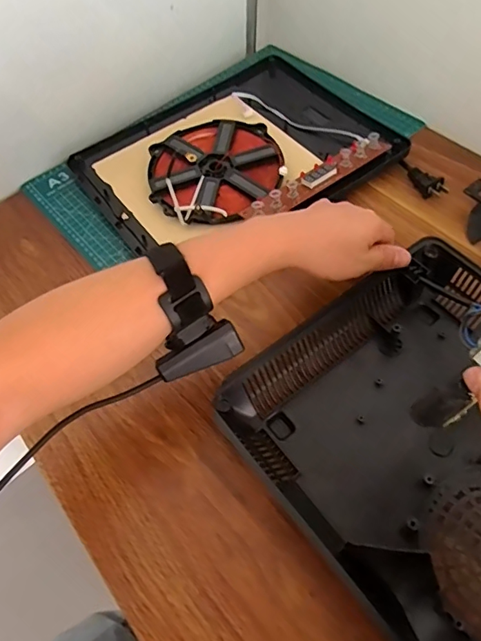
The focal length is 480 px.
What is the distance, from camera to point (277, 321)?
0.500 meters

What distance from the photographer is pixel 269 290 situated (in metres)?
0.502

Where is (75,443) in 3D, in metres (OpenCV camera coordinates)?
(-0.149, 0.112, 0.435)

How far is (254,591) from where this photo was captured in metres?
0.357

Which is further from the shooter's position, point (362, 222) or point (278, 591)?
point (362, 222)

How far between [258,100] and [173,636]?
24.48 inches

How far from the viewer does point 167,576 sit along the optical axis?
0.369 meters

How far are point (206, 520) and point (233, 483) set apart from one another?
0.117 feet

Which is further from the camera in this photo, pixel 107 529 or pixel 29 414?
pixel 107 529

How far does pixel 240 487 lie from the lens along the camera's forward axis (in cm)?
40.3

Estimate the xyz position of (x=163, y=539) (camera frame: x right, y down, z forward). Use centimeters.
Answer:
(-6.2, 17.5, 38.4)

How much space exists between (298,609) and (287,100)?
60.9 cm

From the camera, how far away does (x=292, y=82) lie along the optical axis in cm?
69.7

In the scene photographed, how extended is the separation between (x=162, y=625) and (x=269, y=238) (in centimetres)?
29.7

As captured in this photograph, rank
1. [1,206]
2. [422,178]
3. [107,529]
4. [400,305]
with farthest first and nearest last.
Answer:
1. [1,206]
2. [422,178]
3. [400,305]
4. [107,529]

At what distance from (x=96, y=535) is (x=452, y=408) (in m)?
0.294

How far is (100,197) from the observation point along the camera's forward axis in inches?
23.54

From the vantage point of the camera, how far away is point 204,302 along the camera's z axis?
357 mm

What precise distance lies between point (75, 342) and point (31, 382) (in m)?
0.037

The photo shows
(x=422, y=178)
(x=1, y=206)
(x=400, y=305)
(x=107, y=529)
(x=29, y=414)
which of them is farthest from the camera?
(x=1, y=206)

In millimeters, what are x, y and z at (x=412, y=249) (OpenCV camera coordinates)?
(163, -68, 457)

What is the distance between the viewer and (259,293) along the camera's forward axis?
1.626ft

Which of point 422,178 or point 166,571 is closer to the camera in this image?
point 166,571
